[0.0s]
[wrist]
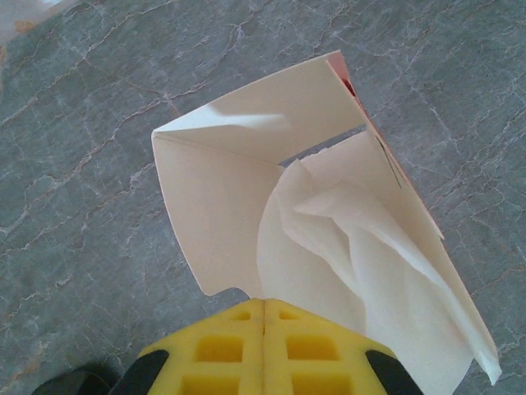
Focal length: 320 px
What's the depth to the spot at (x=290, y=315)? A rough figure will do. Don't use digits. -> eight centimetres
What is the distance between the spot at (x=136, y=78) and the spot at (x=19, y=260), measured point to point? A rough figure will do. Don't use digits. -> seventeen centimetres
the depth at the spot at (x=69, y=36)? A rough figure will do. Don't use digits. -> twenty-five centimetres
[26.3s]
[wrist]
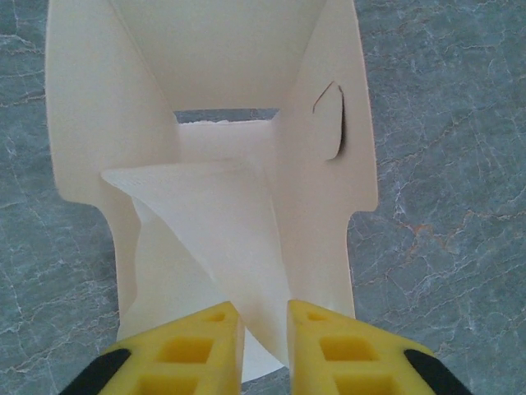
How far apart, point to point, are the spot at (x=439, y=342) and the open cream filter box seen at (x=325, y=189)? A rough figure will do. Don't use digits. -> nineteen centimetres
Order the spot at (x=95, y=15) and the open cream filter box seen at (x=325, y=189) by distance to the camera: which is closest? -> the spot at (x=95, y=15)
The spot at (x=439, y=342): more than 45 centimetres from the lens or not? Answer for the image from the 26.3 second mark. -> no
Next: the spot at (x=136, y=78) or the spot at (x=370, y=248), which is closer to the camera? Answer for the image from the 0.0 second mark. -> the spot at (x=370, y=248)
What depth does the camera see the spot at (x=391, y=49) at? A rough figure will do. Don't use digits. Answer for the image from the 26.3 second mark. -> twenty-three centimetres
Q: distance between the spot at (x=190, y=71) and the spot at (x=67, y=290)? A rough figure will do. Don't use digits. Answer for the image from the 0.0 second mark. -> eighteen centimetres
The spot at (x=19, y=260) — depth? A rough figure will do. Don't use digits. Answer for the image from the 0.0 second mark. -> twenty-four centimetres
